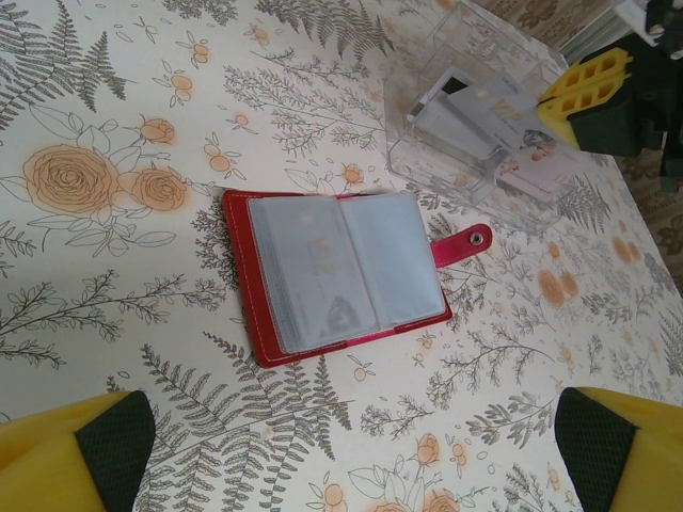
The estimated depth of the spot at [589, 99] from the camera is 10.4 in.
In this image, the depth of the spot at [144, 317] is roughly 7.9 in.
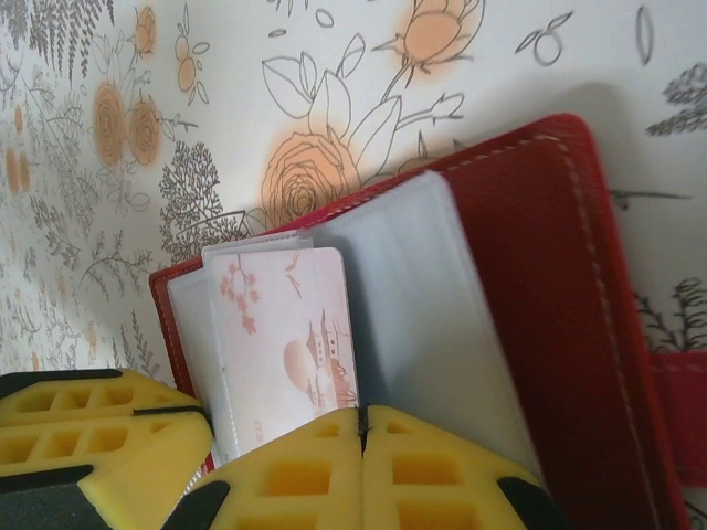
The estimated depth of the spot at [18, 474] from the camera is 4.5 in.
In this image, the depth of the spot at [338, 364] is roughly 3.7 in.
